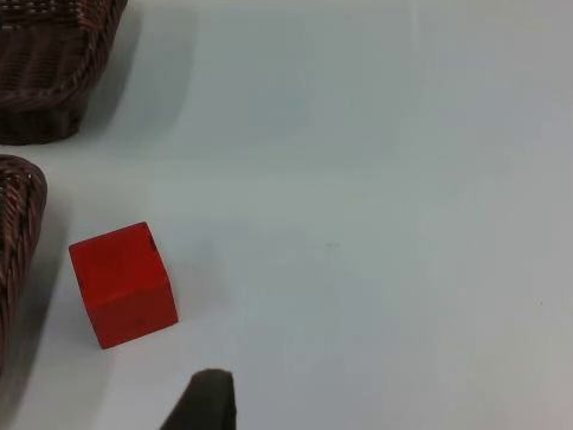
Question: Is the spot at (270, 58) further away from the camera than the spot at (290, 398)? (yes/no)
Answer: yes

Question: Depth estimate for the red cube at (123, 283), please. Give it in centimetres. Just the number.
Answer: 40.8

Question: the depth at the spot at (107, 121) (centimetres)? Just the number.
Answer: 57.0

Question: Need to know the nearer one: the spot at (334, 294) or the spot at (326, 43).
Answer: spot at (334, 294)

